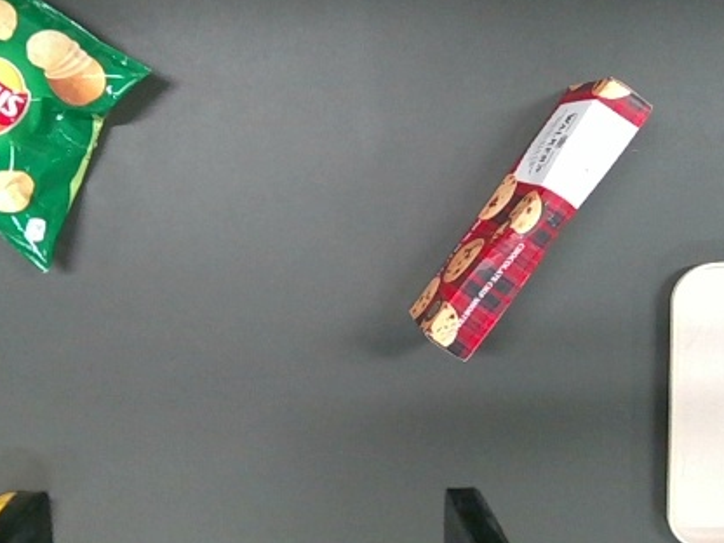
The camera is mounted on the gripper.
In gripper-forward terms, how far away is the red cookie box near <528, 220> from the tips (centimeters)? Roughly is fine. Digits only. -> 34
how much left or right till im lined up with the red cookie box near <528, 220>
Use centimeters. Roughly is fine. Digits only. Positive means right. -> +19
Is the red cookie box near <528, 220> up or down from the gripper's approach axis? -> up
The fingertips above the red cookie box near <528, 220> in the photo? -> no
